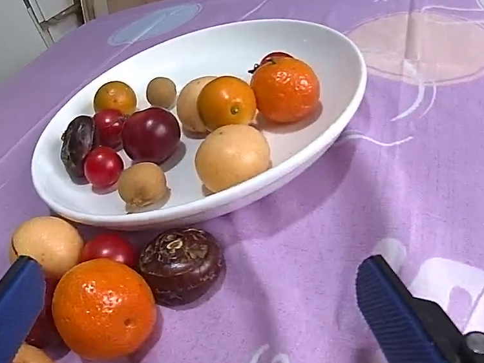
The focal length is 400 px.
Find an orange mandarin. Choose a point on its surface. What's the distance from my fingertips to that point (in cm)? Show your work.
Where the fingertips would meet: at (203, 260), depth ≈ 12.9 cm
Orange mandarin: at (284, 88), depth ≈ 24.6 cm
Forward = object depth - fingertip depth = 24.6 - 12.9 = 11.7 cm
Right of the fingertips ≈ 5.2 cm
Down from the fingertips ≈ -7.6 cm
Distance = sqrt(forward^2 + right^2 + down^2) = sqrt(11.7^2 + 5.2^2 + (-7.6)^2) = 14.9 cm
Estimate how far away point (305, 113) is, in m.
0.25
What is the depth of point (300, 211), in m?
0.21
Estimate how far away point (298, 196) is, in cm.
22.4
